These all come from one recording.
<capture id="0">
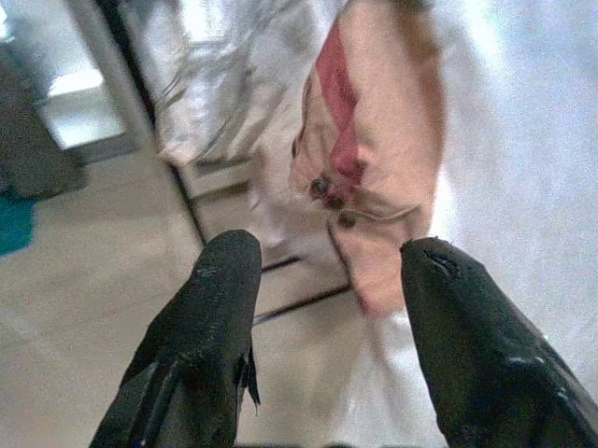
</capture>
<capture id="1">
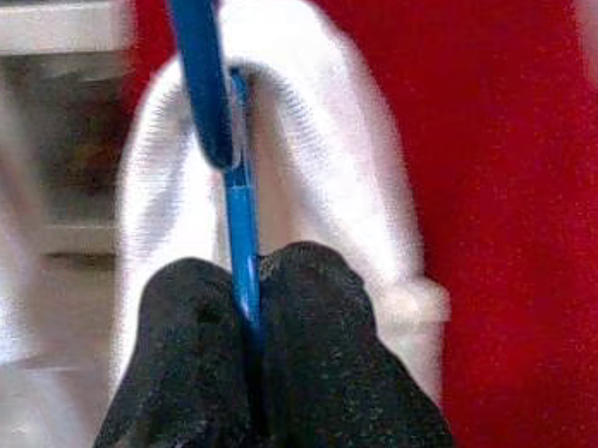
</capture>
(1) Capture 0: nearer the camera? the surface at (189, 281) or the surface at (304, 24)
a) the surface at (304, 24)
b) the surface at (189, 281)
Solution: b) the surface at (189, 281)
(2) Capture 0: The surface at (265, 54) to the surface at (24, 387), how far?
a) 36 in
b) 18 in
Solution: a) 36 in
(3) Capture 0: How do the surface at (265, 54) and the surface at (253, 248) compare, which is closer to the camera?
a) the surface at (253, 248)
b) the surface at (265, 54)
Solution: a) the surface at (253, 248)
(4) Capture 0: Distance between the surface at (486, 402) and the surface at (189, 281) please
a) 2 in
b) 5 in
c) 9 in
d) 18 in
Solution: a) 2 in
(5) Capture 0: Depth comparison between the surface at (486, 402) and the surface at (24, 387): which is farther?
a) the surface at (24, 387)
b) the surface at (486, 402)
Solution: a) the surface at (24, 387)
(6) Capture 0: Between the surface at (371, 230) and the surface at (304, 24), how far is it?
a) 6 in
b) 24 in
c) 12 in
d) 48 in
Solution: c) 12 in
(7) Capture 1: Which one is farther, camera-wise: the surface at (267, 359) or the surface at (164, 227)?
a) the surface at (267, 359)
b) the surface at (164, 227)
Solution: b) the surface at (164, 227)
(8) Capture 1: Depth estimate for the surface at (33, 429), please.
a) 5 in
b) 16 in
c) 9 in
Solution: b) 16 in
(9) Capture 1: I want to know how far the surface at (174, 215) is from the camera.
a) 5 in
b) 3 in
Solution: a) 5 in
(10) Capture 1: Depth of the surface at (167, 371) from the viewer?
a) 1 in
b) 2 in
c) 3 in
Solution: c) 3 in
